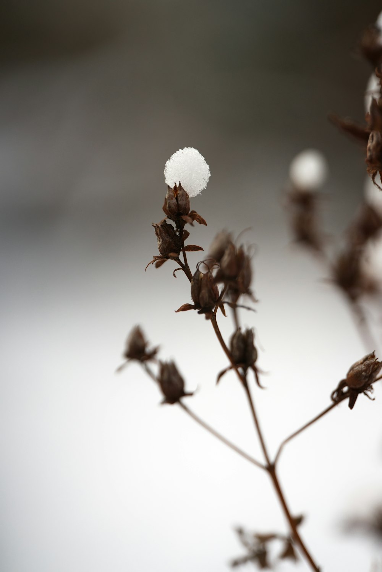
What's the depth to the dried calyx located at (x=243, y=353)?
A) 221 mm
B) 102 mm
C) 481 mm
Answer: B
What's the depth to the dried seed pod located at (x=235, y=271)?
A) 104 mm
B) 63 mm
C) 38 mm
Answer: A
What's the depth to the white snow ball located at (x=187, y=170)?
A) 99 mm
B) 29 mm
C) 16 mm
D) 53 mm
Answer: A
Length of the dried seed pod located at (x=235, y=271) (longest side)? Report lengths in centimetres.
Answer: 1.1 cm.
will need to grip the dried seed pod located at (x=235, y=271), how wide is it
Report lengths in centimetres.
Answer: 0.6 cm.
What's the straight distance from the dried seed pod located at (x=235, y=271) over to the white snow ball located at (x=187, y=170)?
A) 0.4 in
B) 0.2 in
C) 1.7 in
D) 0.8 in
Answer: D
